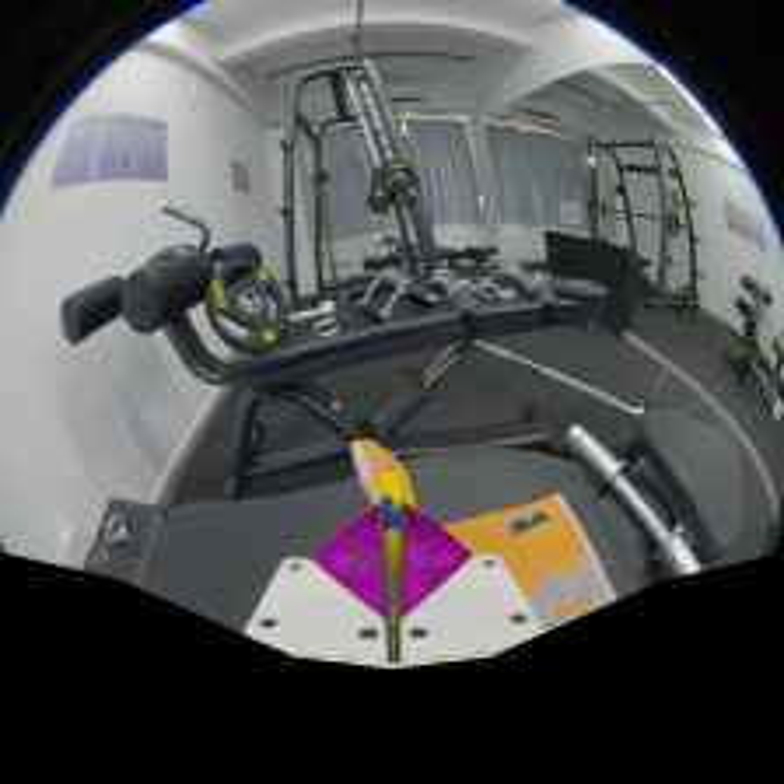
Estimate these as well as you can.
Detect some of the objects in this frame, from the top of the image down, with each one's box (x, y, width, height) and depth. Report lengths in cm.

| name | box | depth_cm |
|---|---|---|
| grey curtain | [406, 119, 77, 105] | 345.8 |
| grey curtain | [486, 122, 102, 102] | 361.0 |
| grey curtain | [322, 126, 74, 112] | 350.5 |
| black weight plate | [206, 262, 81, 92] | 71.1 |
| black weight bench | [164, 298, 382, 202] | 71.5 |
| orange book | [444, 494, 172, 136] | 27.8 |

